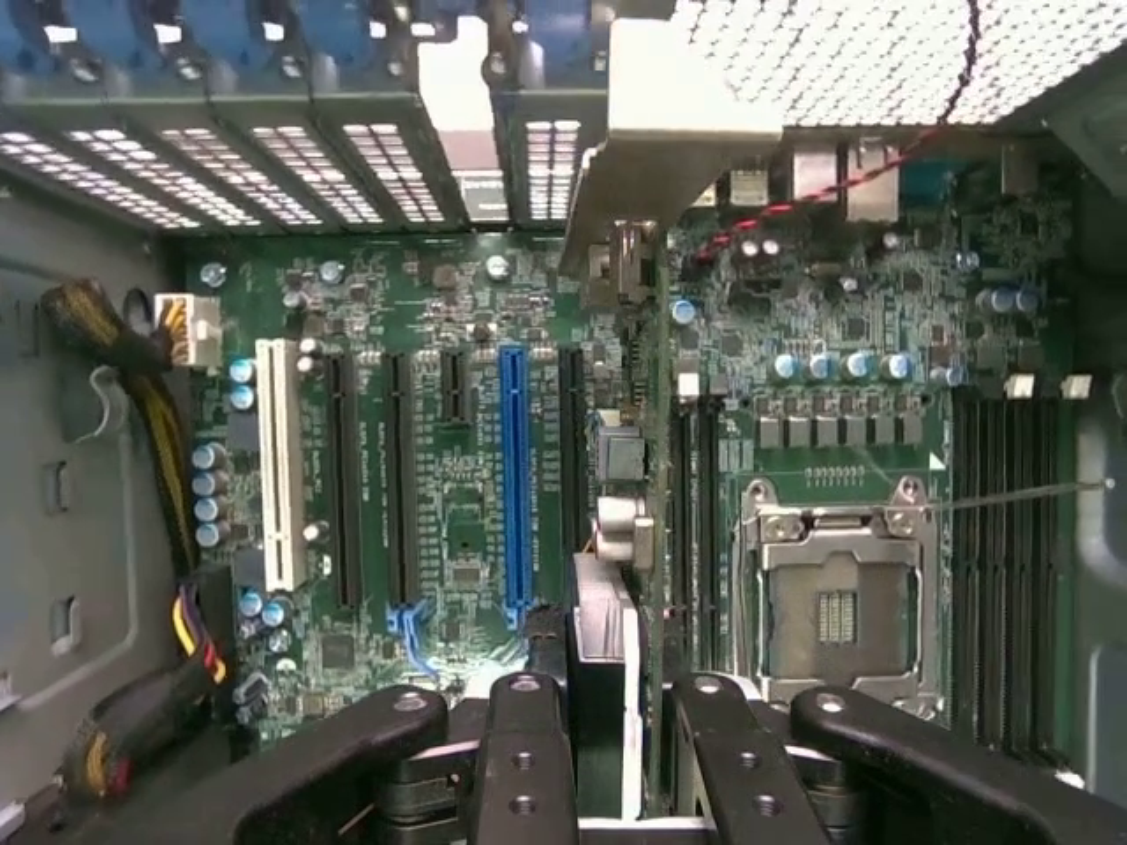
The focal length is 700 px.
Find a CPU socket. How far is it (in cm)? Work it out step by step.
Location: (835, 581)
Opposite edges: (736, 597), (937, 597)
Size in pixels = 937 - 736 = 201 px
Physical size ≈ 7.6 cm
Distance = focal length × physical size / size in pixels = 700 × 7.6 / 201 = 26.5 cm
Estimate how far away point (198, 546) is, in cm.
24.5
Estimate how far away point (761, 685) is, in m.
0.250
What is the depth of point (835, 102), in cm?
19.3
